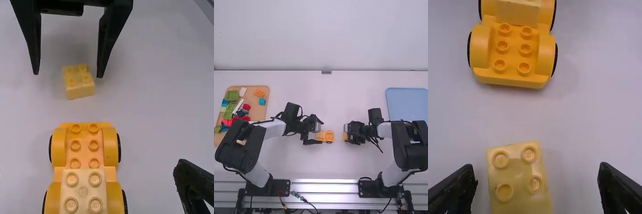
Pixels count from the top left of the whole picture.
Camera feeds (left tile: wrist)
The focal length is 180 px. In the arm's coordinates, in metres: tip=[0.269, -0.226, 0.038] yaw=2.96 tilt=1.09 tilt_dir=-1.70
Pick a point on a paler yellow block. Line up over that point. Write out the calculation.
Paler yellow block: pixel (83, 191)
Going straight down, the gripper lands at: (90, 185)
Error right in the image ≈ -0.004 m
Error up in the image ≈ -0.004 m
Image right, in the arm's axes = (cos(yaw), sin(yaw)) = (cos(2.96), sin(2.96)) = (-0.984, 0.181)
Image up, in the arm's axes = (-sin(yaw), cos(yaw)) = (-0.181, -0.984)
Move = error right × image right + error up × image up = -0.004 × (-0.984, 0.181) + (-0.004) × (-0.181, -0.984) = (0.005, 0.003) m
New position = tip + move = (0.269, -0.226) + (0.005, 0.003) = (0.274, -0.223) m
Distance to move = √(0.005² + 0.003²) = 0.006 m
Lined up before moving (within 0.02 m)? 0.006 < 0.02, so yes
